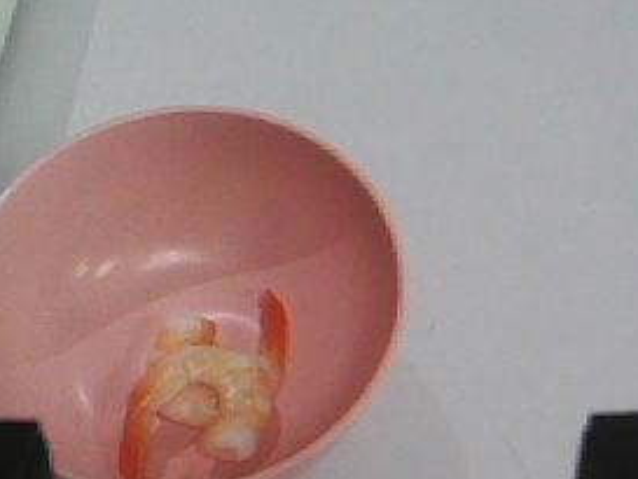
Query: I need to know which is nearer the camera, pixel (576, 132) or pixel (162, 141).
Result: Pixel (162, 141)
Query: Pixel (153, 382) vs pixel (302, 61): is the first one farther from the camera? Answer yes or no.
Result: No
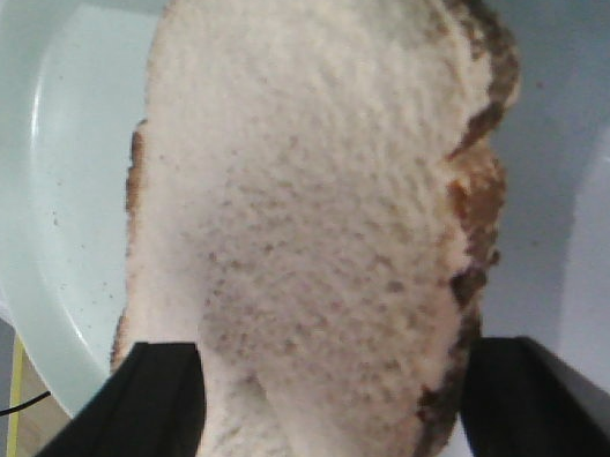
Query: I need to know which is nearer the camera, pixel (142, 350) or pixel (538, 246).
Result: Pixel (142, 350)
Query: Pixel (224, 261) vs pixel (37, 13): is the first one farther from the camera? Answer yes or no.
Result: No
